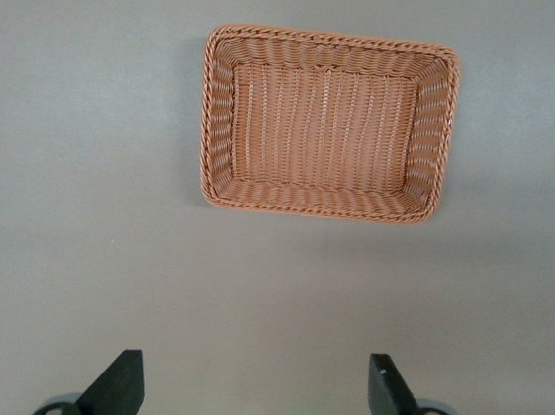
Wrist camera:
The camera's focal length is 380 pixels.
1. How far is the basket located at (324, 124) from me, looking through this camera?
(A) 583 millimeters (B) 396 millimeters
A
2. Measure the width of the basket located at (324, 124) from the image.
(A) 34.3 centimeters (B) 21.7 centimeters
A
